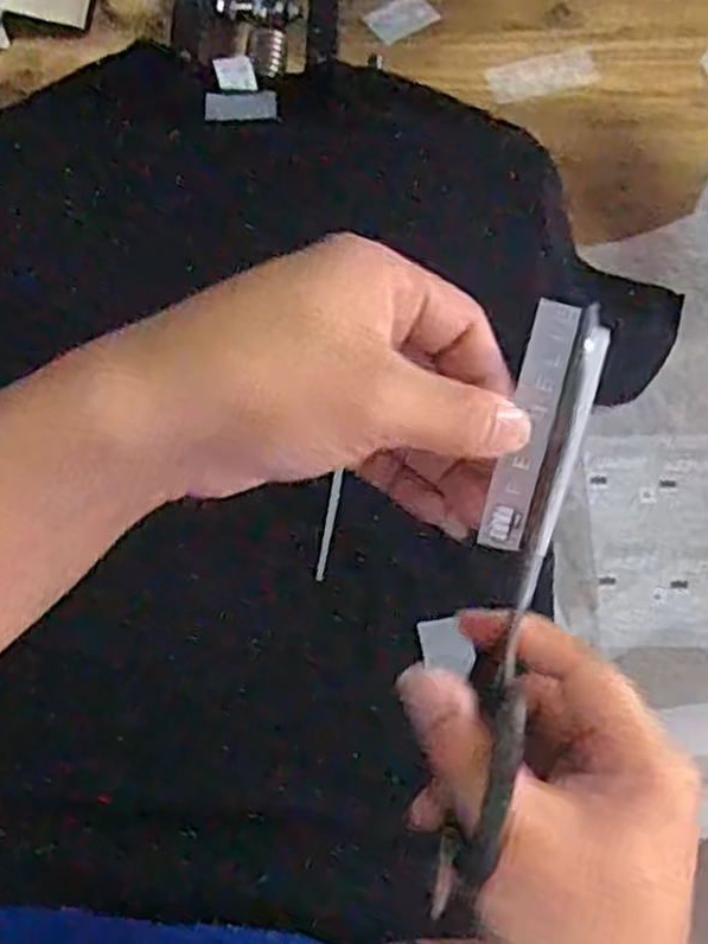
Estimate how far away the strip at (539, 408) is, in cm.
27.8
